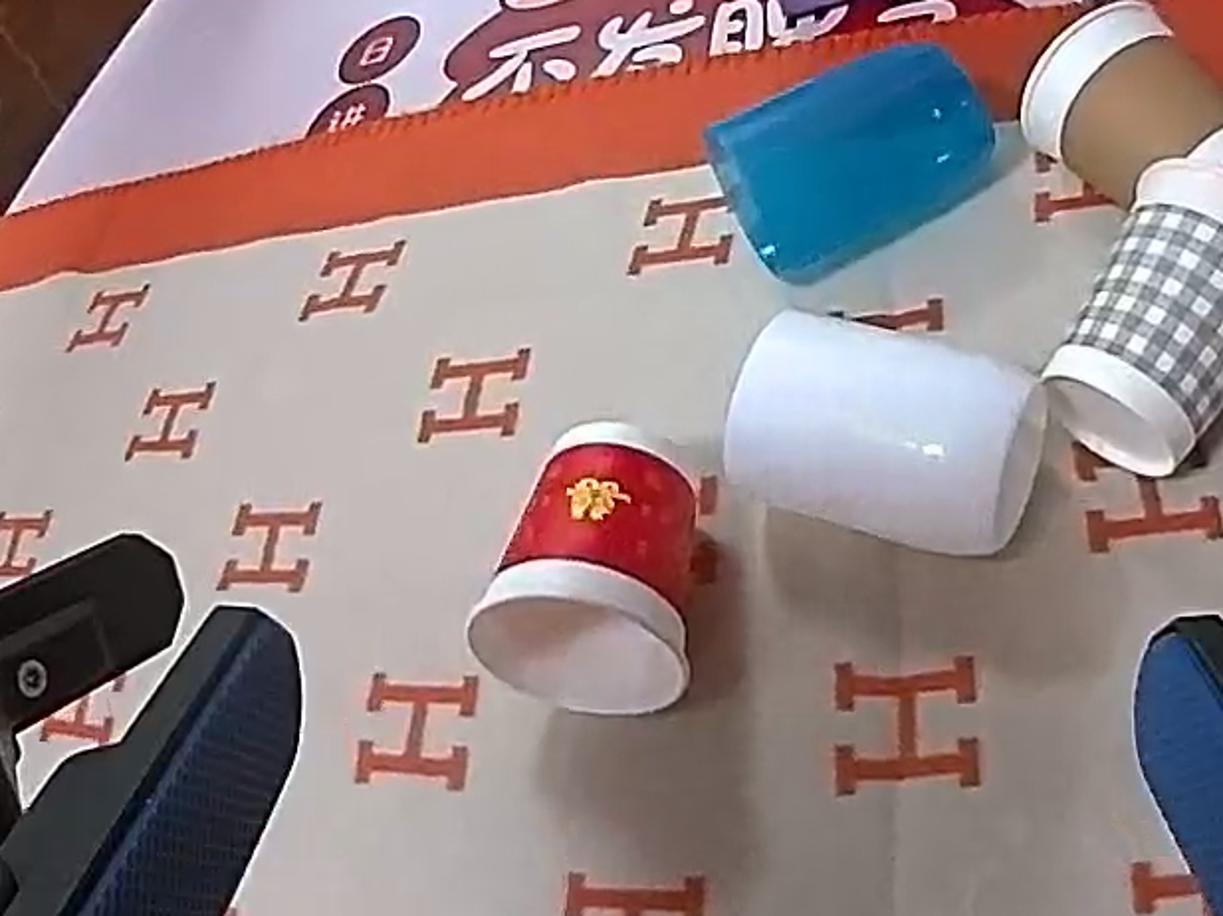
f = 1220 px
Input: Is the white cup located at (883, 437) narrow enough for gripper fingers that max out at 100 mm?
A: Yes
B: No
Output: A: Yes
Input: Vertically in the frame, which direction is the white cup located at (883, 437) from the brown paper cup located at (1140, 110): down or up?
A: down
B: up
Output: A: down
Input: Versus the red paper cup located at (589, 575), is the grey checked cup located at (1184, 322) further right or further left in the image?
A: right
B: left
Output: A: right
